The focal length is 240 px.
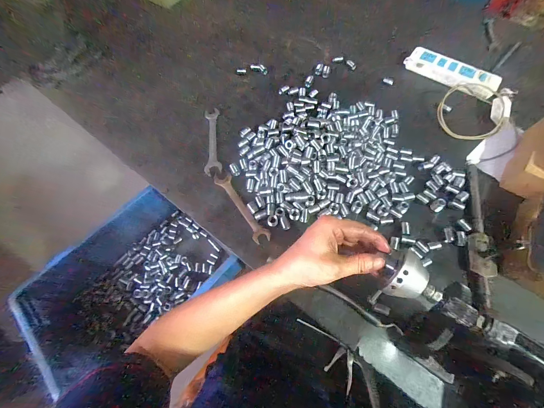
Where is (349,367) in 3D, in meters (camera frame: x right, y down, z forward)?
(0.148, 0.313, 0.456)

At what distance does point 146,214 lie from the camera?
0.68 m

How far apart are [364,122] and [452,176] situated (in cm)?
20.8

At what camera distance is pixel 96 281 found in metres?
0.62

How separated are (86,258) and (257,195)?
48.2 cm

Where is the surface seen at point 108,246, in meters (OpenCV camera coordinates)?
(-0.435, 0.114, 0.633)

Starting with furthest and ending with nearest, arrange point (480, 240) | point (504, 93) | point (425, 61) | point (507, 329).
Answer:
point (425, 61) → point (504, 93) → point (480, 240) → point (507, 329)

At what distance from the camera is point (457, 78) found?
0.58m

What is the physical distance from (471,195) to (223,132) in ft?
1.73

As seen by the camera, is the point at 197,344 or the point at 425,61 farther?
the point at 425,61

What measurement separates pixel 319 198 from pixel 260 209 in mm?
120

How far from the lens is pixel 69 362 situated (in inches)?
21.05

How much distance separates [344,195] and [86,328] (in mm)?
685

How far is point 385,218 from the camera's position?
17.52 inches

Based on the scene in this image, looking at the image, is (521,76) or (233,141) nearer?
(233,141)

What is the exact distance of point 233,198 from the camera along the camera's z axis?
478 mm

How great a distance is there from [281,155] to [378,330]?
347 millimetres

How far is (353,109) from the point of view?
22.15 inches

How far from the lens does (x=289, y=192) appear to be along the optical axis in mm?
465

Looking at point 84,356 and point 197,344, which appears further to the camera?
point 84,356

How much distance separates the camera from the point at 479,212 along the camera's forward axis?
0.45 metres

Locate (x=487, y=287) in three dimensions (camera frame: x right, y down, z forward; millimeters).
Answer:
(354, 137, 392)

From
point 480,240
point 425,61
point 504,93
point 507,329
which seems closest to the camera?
point 507,329
